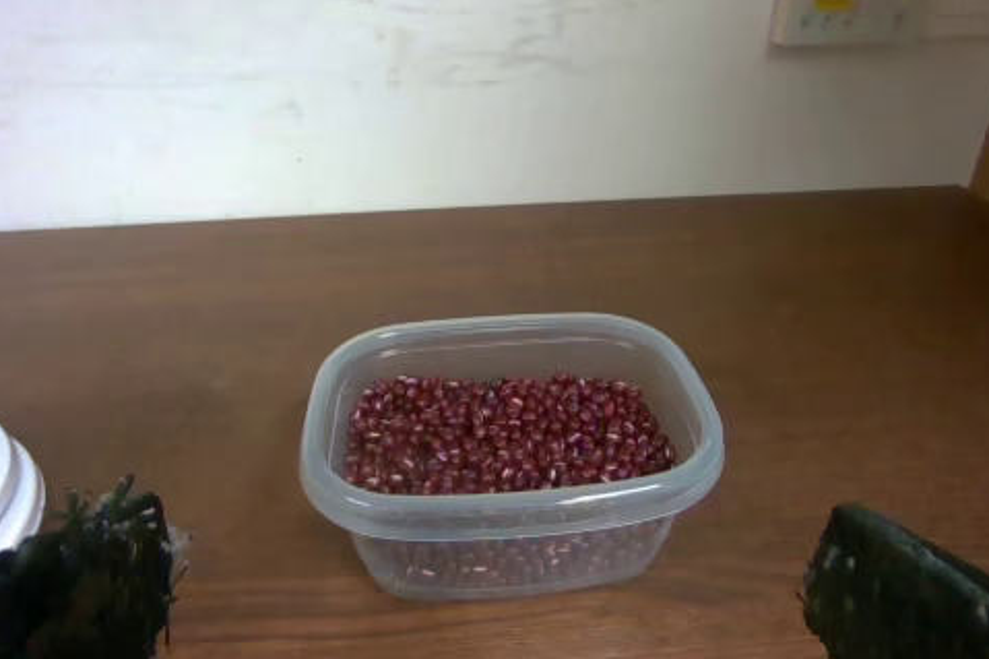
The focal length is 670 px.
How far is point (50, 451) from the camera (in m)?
0.35
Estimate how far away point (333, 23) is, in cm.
54.3
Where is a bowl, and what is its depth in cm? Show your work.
Position in the image: (461, 546)
Endpoints: (299, 468), (724, 443)
Size in the image = sqrt((724 - 299)^2 + (468 - 443)^2) = 426 px
Real size ≈ 15.6 cm
Depth = focal length * real size / size in the image = 670 * 15.6 / 426 = 24.5 cm
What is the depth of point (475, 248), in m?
0.56
